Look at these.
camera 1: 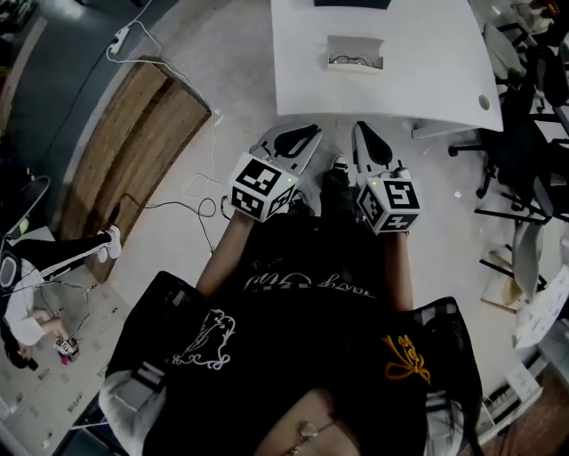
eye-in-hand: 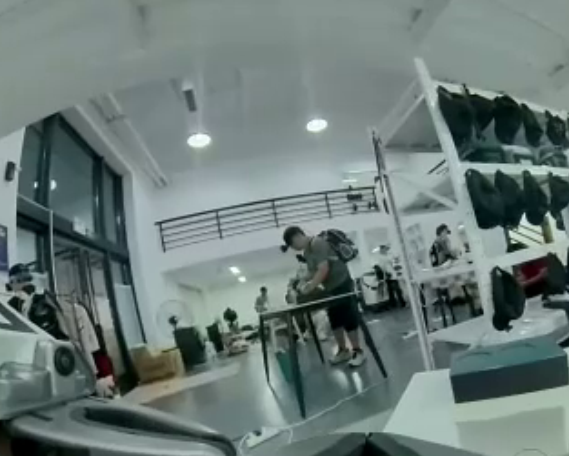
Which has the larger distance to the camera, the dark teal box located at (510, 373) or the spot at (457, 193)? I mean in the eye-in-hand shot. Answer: spot at (457, 193)
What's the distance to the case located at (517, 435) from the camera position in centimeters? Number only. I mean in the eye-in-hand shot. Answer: 23
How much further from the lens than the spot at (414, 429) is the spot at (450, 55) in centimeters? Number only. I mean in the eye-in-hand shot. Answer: 163
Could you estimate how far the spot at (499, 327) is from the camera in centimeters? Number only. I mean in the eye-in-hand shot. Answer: 80
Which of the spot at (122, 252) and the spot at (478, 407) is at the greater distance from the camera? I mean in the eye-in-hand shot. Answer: spot at (122, 252)
